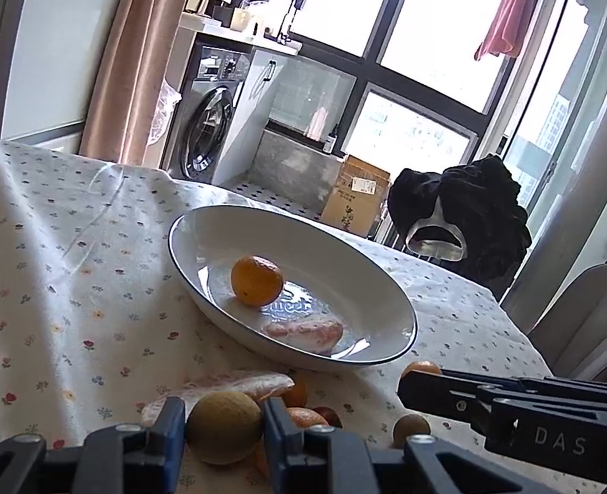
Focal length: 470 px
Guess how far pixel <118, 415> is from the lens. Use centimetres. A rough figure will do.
It's about 22 centimetres away.
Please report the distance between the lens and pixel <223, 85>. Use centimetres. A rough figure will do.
Pixel <223, 85> sits about 189 centimetres away.
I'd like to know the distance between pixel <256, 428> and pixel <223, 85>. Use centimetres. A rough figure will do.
Best guess: 194 centimetres.
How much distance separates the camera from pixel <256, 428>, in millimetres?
I'd say 129 millimetres.
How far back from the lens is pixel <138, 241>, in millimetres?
382 millimetres from the camera.
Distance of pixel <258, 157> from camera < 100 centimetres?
no
